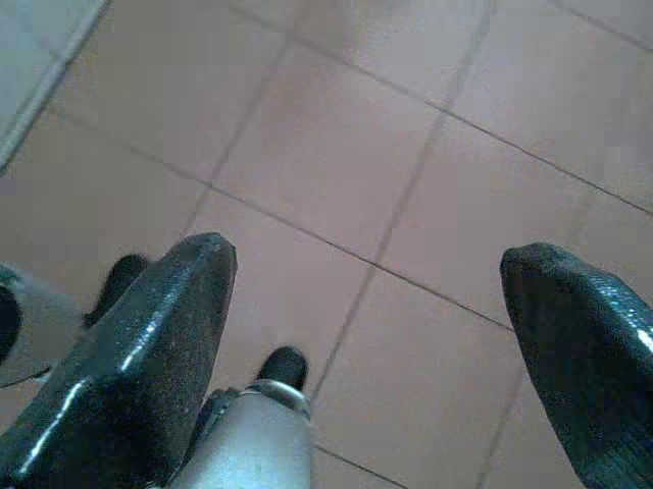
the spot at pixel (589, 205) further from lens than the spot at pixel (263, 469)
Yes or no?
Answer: Yes.
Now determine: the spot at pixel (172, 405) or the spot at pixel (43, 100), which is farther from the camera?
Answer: The spot at pixel (43, 100).
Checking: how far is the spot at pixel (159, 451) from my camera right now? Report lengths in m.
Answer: 0.065m.
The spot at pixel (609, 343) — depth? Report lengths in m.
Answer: 0.062m.
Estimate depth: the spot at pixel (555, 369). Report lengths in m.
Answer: 0.078m.
